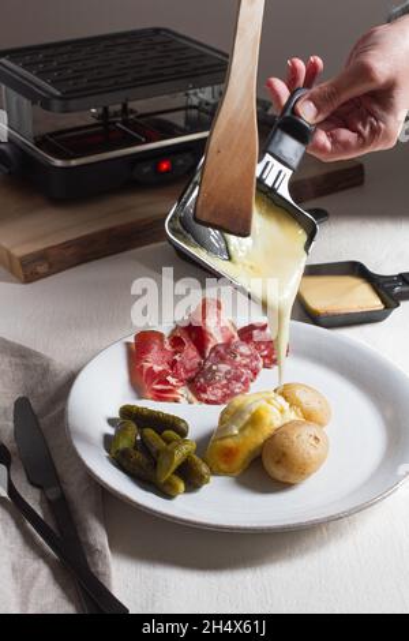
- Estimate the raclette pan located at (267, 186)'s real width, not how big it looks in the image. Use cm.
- 9.7 centimetres
